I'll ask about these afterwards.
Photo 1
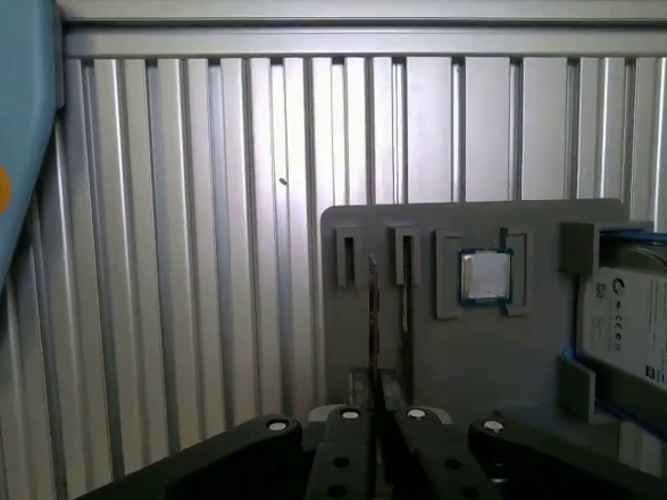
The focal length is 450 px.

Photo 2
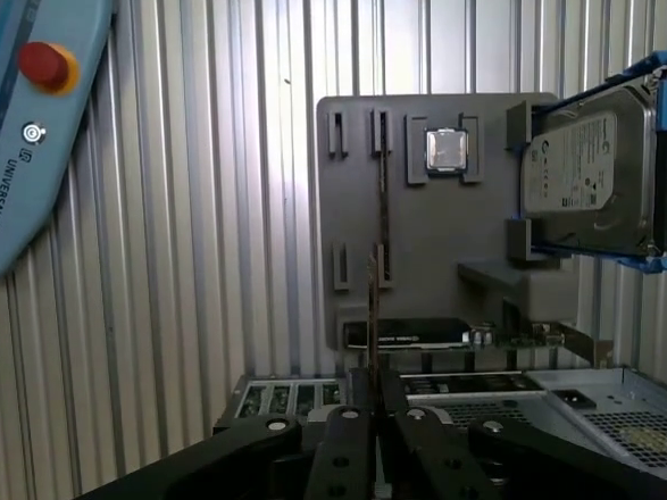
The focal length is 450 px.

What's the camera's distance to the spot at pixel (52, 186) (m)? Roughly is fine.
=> 0.35m.
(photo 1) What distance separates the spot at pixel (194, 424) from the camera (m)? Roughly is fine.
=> 0.31m.
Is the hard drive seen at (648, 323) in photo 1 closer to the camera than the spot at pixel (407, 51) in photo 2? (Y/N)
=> Y.
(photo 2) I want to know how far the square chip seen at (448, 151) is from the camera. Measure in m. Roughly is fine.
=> 0.37m.
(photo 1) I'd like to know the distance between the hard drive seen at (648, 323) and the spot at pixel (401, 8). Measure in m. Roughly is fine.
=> 0.24m.
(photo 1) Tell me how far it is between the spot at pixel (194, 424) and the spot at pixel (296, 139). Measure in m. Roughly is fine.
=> 0.21m.
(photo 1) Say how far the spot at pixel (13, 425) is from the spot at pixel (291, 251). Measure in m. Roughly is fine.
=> 0.22m.
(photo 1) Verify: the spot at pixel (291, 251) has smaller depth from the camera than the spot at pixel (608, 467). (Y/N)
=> N.
